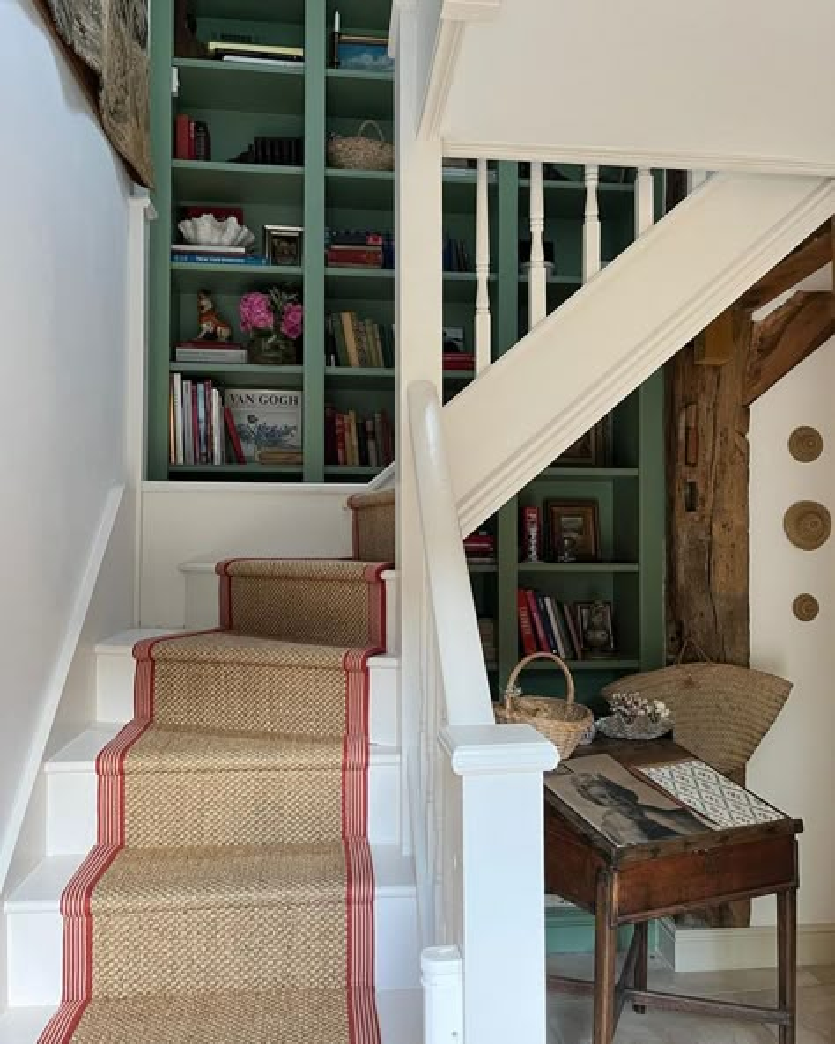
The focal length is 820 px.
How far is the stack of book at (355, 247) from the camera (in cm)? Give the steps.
Opposite edges: (324, 248), (393, 250)
Real size ≈ 25.3 cm
Apparent size = √((393 − 324)² + (250 − 248)²) = 69 px
Distance = focal length × real size ÷ apparent size = 820 × 25.3 ÷ 69 = 300.7 cm
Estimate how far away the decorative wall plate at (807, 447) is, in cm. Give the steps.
Opposite edges: (805, 426), (805, 463)
Real size ≈ 12.5 cm
Apparent size = 463 − 426 = 37 px
Distance = focal length × real size ÷ apparent size = 820 × 12.5 ÷ 37 = 277.0 cm
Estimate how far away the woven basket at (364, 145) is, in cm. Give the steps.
Opposite edges: (327, 147), (393, 147)
Real size ≈ 23.7 cm
Apparent size = 393 − 327 = 66 px
Distance = focal length × real size ÷ apparent size = 820 × 23.7 ÷ 66 = 294.5 cm
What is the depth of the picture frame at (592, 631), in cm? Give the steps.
Opposite edges: (592, 601), (597, 656)
Real size ≈ 20.1 cm
Apparent size = √((597 − 592)² + (656 − 601)²) = 55 px
Distance = focal length × real size ÷ apparent size = 820 × 20.1 ÷ 55 = 299.7 cm
